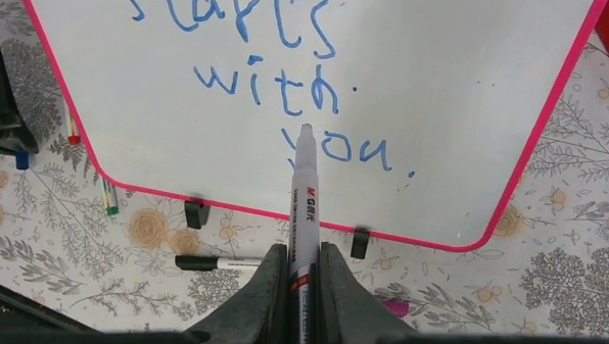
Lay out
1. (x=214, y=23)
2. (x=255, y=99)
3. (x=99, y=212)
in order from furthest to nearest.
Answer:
(x=99, y=212) → (x=255, y=99) → (x=214, y=23)

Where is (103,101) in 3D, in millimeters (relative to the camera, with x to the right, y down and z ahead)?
(-157, -55, 349)

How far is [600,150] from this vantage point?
37.9 centimetres

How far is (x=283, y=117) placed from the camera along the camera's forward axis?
0.318 m

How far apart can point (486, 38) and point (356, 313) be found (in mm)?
210

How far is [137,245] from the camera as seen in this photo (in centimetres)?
43.1

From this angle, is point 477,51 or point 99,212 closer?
point 477,51

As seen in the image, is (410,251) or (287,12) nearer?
(287,12)

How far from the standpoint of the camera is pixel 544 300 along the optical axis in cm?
37.3

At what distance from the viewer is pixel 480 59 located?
0.255 m

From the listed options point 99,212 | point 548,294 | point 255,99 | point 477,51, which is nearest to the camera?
point 477,51

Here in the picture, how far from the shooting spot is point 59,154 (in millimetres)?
451

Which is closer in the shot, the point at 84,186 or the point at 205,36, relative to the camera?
the point at 205,36

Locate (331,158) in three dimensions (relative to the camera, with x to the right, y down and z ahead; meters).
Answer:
(0.020, -0.010, 0.333)

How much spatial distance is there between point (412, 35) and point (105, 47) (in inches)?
8.23

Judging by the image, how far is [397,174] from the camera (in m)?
0.326

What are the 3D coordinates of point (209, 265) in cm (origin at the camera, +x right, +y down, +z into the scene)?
(-8.9, 8.8, 41.0)

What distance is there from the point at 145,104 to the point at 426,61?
0.684 ft

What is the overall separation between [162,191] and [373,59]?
23.4 cm

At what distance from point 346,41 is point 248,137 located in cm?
11.0

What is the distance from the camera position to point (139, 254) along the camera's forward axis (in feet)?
1.410

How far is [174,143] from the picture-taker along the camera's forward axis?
0.362 meters

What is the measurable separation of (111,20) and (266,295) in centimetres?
26.7
